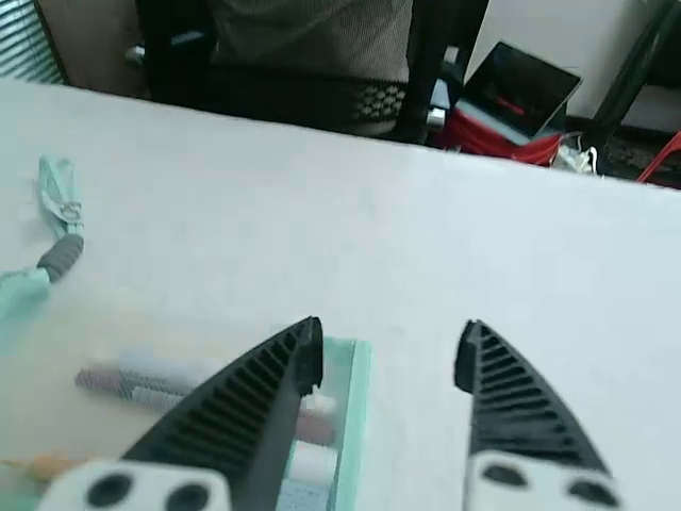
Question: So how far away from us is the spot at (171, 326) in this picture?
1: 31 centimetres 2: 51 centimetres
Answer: 1

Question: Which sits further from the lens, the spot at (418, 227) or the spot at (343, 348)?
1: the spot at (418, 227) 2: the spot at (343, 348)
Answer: 1

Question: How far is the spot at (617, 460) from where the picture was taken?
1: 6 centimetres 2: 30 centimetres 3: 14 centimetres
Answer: 2

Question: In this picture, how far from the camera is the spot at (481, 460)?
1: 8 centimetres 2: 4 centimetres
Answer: 1

